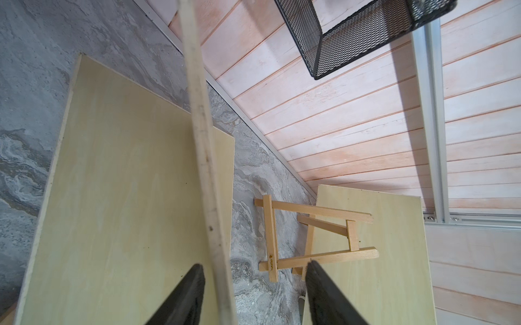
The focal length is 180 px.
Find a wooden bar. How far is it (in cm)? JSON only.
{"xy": [346, 214], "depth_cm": 38.2}
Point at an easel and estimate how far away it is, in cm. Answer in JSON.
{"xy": [357, 253], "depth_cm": 37.6}
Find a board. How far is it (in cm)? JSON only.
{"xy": [120, 241], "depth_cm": 21.6}
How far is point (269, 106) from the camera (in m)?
0.48
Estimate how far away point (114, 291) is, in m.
0.20
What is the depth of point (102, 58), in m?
0.28
